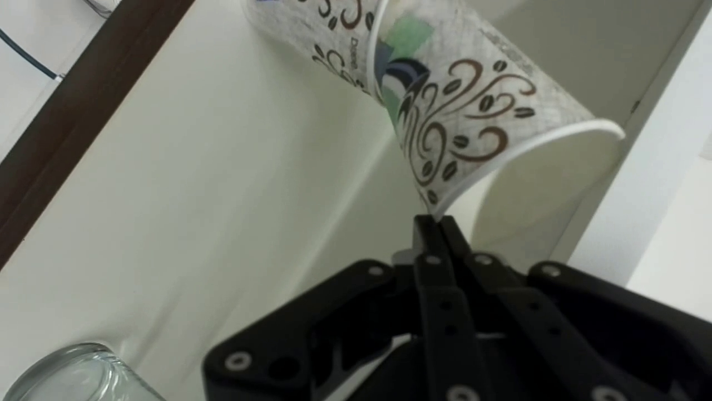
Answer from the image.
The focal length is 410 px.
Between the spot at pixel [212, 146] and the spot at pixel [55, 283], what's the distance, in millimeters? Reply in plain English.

Straight-line distance, the spot at pixel [212, 146] to the spot at pixel [55, 283]: 128mm.

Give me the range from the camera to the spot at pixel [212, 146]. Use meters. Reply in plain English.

The spot at pixel [212, 146] sits 0.296m from the camera.

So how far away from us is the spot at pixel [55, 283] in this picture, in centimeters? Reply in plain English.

From the lens, the spot at pixel [55, 283] is about 24.6cm away.

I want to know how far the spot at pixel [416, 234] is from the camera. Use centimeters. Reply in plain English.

The depth of the spot at pixel [416, 234] is 15.3cm.

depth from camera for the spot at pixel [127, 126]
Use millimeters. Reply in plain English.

In camera coordinates, the spot at pixel [127, 126] has a depth of 239mm.

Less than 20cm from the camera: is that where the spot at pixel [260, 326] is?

yep

